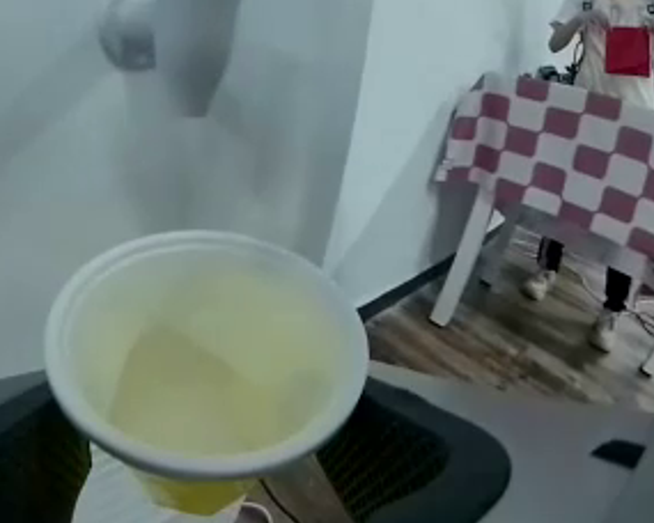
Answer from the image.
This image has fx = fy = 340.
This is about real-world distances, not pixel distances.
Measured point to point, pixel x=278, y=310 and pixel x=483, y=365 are 44.0 in apart.
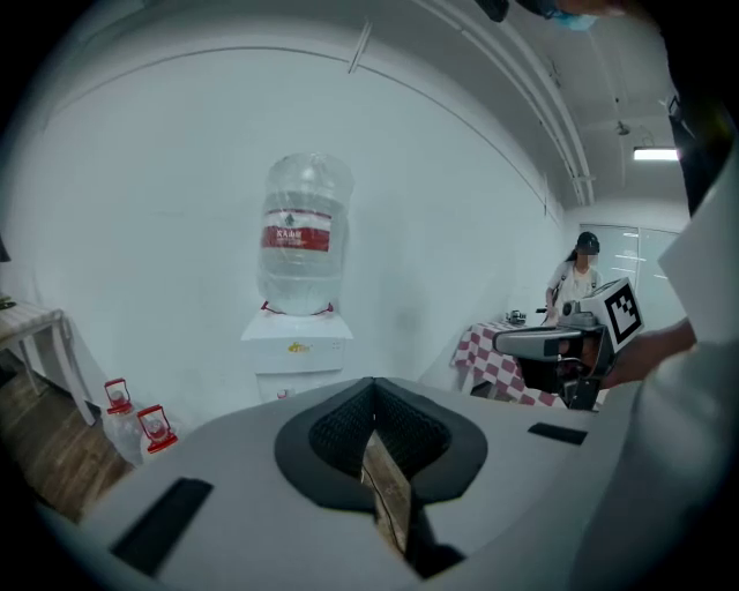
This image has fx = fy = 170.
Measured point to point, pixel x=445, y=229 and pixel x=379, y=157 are 17.1 in apart.
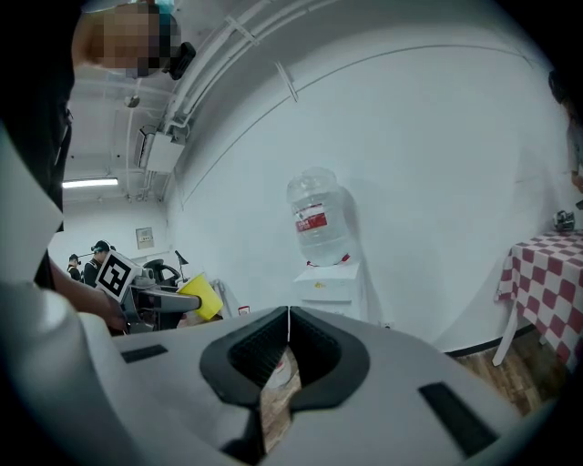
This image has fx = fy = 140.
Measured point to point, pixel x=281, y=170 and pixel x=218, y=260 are 48.8 in apart.
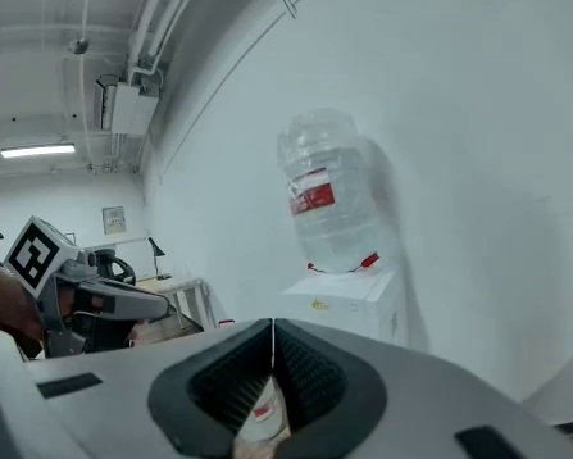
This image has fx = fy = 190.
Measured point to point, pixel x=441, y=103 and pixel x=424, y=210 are 11.5 in apart.
